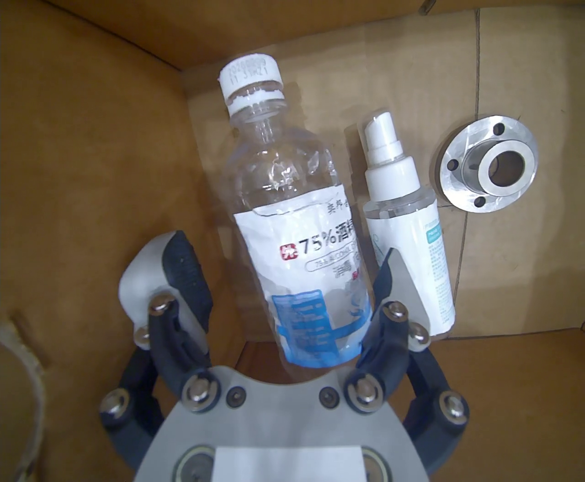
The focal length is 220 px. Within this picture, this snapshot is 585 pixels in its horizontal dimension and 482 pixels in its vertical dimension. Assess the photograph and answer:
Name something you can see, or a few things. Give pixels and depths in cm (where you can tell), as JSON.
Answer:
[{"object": "clear alcohol bottle", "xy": [293, 192]}, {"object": "white spray bottle", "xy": [406, 229], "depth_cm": 11.9}, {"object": "metal flange", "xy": [489, 169]}]

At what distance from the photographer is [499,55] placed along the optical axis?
108 millimetres

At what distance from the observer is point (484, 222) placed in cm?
14.1

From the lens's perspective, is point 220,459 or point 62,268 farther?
point 62,268

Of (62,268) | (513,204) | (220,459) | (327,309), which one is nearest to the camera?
(220,459)

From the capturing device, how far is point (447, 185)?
0.132m

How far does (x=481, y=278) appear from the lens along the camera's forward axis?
154mm

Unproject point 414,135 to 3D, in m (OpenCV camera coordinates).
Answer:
(0.081, -0.067, 0.132)

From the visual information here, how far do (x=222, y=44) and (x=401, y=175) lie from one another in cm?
12.6

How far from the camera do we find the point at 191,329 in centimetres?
8.5

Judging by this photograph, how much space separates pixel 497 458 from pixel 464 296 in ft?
0.330

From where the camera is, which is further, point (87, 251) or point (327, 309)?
point (327, 309)

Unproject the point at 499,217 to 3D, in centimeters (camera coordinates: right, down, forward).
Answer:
(14.4, -1.7, 13.8)

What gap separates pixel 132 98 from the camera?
0.106 metres

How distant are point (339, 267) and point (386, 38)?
13.4 centimetres

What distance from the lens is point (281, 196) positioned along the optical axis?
0.092 metres

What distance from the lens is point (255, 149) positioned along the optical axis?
9.5 cm

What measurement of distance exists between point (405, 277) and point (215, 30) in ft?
0.512
